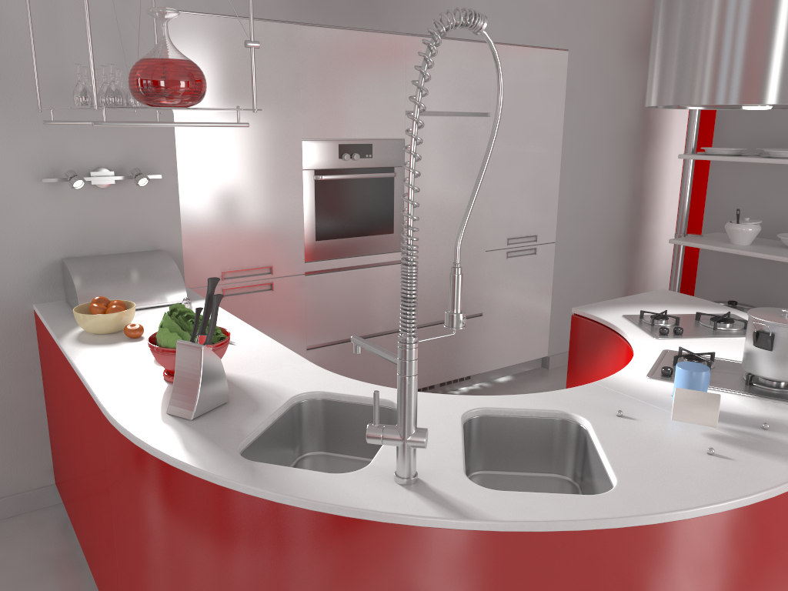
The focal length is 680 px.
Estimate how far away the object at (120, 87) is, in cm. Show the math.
Opposite edges: (117, 68), (122, 106)
Physical size ~ 13.5 cm
Size in the image = sqrt((122 - 117)**2 + (106 - 68)**2) = 38 px
Distance from the camera = focal length * physical size / size in the image = 680 * 13.5 / 38 = 241.6 cm
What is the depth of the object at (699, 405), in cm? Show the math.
Opposite edges: (672, 404), (719, 411)
Physical size ~ 11.4 cm
Size in the image = sqrt((719 - 672)**2 + (411 - 404)**2) = 48 px
Distance from the camera = focal length * physical size / size in the image = 680 * 11.4 / 48 = 161.5 cm
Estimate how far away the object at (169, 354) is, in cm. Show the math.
Opposite edges: (157, 361), (226, 328)
Physical size ~ 22.0 cm
Size in the image = sqrt((226 - 157)**2 + (361 - 328)**2) = 76 px
Distance from the camera = focal length * physical size / size in the image = 680 * 22.0 / 76 = 196.8 cm
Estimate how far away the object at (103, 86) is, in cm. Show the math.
Opposite edges: (104, 65), (102, 106)
Physical size ~ 13.7 cm
Size in the image = sqrt((104 - 102)**2 + (106 - 65)**2) = 41 px
Distance from the camera = focal length * physical size / size in the image = 680 * 13.7 / 41 = 227.2 cm
